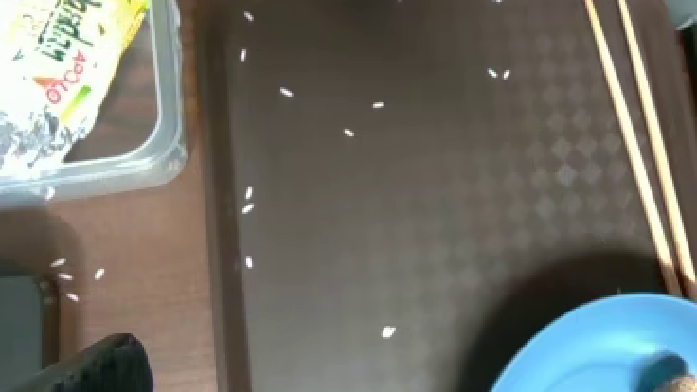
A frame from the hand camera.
[request] What depth does the camera see pixel column 550, row 122 at? (Unit: metres) A rough figure will do.
[reply] Approx. 0.37 m.
[request] How far off is pixel column 563, row 91 from whoever took this picture? (Unit: metres) A rough figure will do.
[reply] Approx. 0.37 m.
[request] Please compute the straight-line distance between pixel column 385, row 300 and pixel column 571, row 133. (Unit: metres) A rough figure will do.
[reply] Approx. 0.15 m.
[request] What's the depth of pixel column 220, row 343 in this frame? (Unit: metres) A rough figure will do.
[reply] Approx. 0.34 m.
[request] Compute the depth of pixel column 571, row 133 in camera coordinates. (Unit: metres) A rough figure will do.
[reply] Approx. 0.37 m.
[request] How far back from the lens is pixel column 612, row 338? (Unit: metres) A rough figure will do.
[reply] Approx. 0.34 m.
